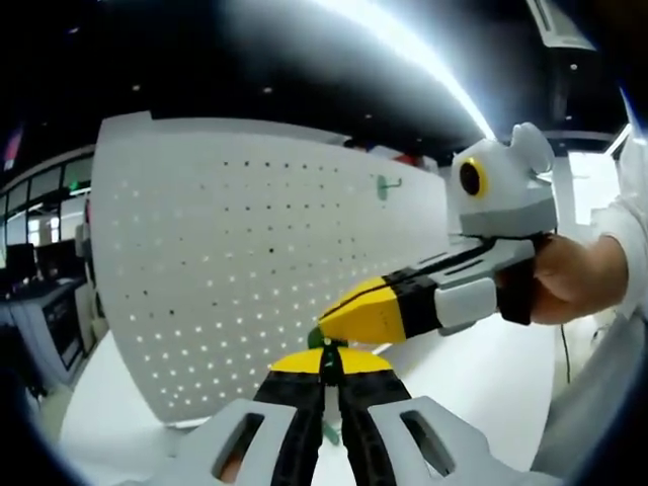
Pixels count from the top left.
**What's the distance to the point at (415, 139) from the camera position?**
3576 millimetres

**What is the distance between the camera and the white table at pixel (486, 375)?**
242 millimetres

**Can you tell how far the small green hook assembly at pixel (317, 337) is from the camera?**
120 millimetres

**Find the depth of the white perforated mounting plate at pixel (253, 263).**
237 millimetres

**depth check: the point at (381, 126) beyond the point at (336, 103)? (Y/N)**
Y

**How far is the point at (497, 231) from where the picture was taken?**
104 millimetres

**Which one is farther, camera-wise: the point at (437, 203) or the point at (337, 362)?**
the point at (437, 203)

